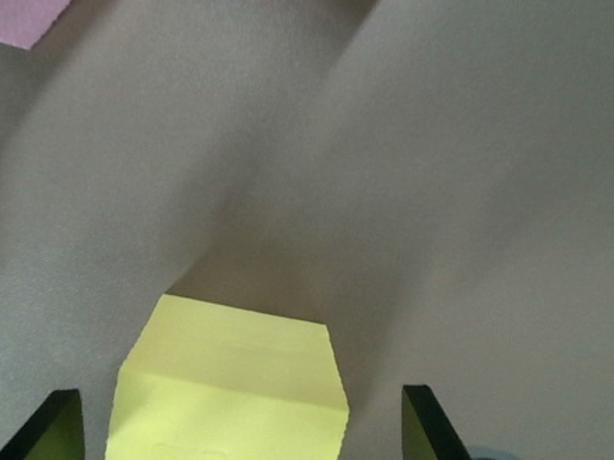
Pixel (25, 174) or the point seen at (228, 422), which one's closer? the point seen at (228, 422)
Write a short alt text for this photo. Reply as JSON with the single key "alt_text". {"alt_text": "Close view from a gripper camera of a pale yellow object between two dark fingertips on a grey surface, with part of a purple object in a corner."}
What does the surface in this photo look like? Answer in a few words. Plain, smooth grey surface
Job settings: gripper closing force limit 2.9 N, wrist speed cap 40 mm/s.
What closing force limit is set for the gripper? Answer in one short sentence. The gripper's closing force limit is 2.9 N.
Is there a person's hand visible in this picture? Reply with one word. No
